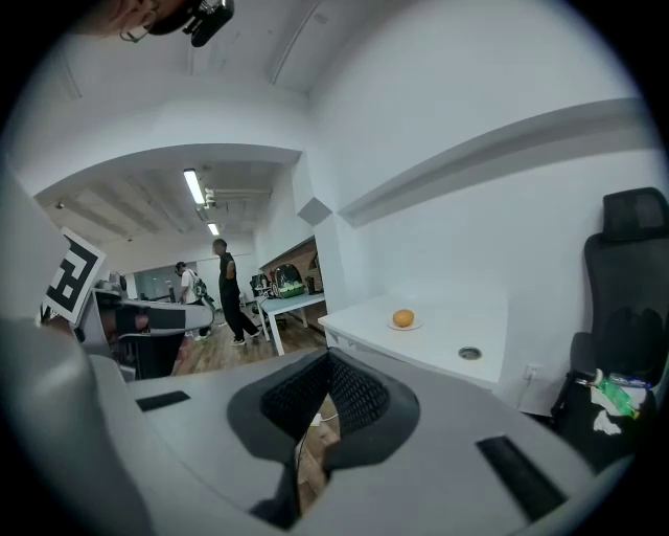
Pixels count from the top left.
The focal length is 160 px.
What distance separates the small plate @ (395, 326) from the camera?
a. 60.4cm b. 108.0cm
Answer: a.
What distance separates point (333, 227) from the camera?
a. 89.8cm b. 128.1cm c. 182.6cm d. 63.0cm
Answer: b.
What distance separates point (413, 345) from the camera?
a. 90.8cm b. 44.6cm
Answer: b.
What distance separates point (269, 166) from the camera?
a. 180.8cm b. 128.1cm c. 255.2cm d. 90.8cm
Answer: c.
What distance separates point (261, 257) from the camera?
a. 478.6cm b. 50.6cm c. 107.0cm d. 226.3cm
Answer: a.
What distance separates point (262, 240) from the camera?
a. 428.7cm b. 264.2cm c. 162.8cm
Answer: a.
